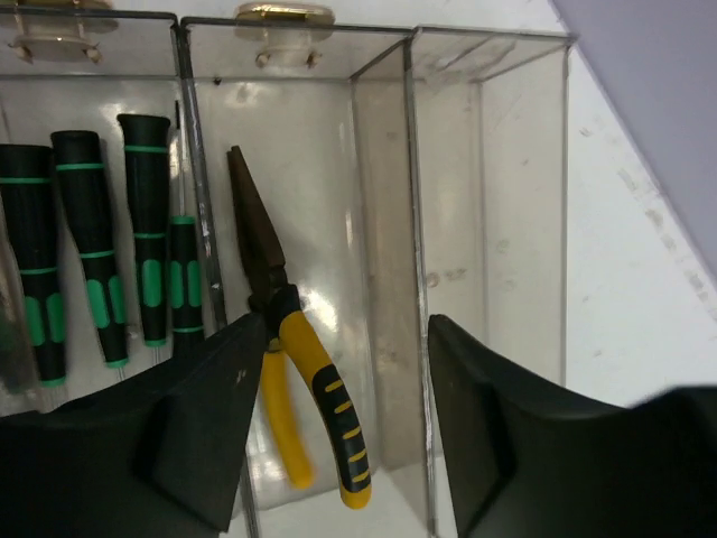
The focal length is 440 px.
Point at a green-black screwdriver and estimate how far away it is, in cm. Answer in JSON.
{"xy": [146, 131], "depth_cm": 17.4}
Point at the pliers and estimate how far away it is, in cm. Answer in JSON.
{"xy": [275, 296], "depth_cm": 19.2}
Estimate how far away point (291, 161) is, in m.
0.21
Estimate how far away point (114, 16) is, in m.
0.13
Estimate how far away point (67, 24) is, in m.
0.13
